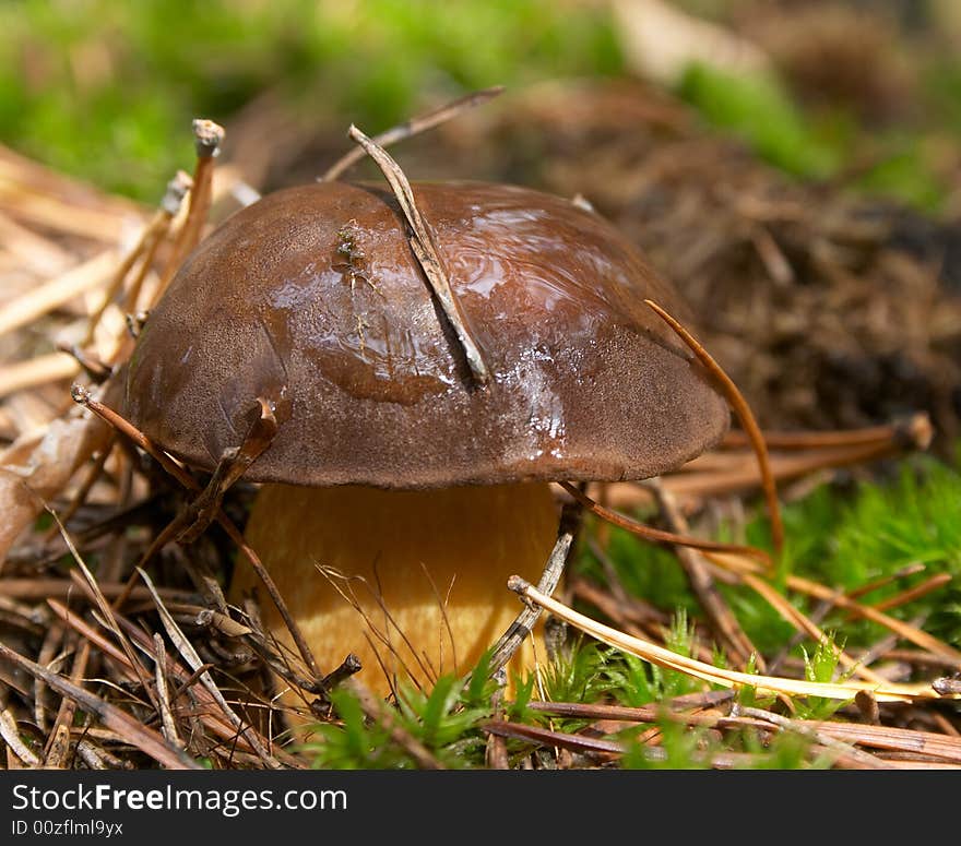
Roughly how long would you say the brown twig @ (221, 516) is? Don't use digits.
forty-seven millimetres
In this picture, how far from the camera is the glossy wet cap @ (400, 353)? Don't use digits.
one hundred forty-nine millimetres
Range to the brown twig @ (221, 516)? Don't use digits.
one hundred sixty-eight millimetres
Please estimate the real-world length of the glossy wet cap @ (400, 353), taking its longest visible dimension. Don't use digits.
sixty-five millimetres
